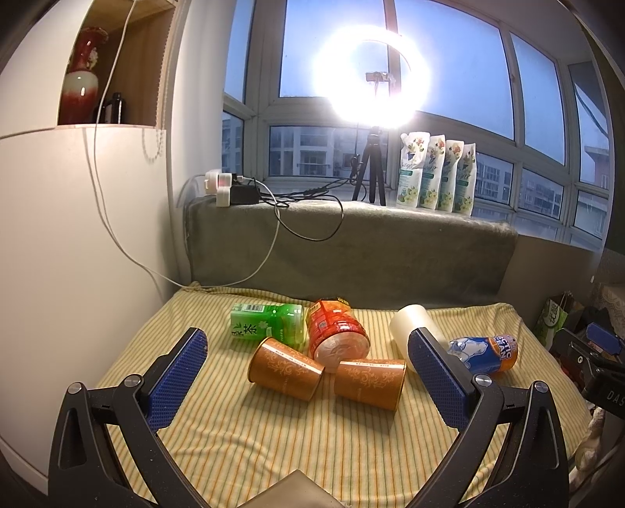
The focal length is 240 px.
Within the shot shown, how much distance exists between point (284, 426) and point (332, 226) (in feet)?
1.189

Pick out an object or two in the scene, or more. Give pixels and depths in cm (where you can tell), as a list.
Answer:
- red-orange bottle [336, 328]: 29.4 cm
- green tea bottle [266, 322]: 34.7 cm
- yellow striped cloth [242, 430]: 21.9 cm
- bright ring light [371, 78]
- grey padded ledge [352, 250]: 48.3 cm

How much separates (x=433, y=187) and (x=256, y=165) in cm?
85.2

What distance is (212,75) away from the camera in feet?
1.735

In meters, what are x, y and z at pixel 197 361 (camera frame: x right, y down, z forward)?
(-0.049, 0.045, 0.092)

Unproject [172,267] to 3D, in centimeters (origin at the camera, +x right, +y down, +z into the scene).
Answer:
(-33.6, 2.0, 52.9)

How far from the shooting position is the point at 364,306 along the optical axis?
0.516m

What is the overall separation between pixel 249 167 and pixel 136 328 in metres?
0.933

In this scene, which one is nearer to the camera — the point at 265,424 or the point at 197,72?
the point at 265,424

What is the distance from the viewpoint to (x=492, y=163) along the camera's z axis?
3.326ft

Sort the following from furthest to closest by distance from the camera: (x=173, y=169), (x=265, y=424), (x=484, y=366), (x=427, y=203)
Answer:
(x=427, y=203) > (x=173, y=169) > (x=484, y=366) > (x=265, y=424)

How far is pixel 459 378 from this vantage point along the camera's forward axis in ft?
0.210

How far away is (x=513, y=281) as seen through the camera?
18.72 inches

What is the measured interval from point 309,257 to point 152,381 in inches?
17.18

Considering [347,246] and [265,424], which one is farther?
[347,246]

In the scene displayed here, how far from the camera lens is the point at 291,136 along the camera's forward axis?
1.108 m

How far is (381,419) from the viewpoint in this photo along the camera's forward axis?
0.772 ft

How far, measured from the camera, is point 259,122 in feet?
3.404
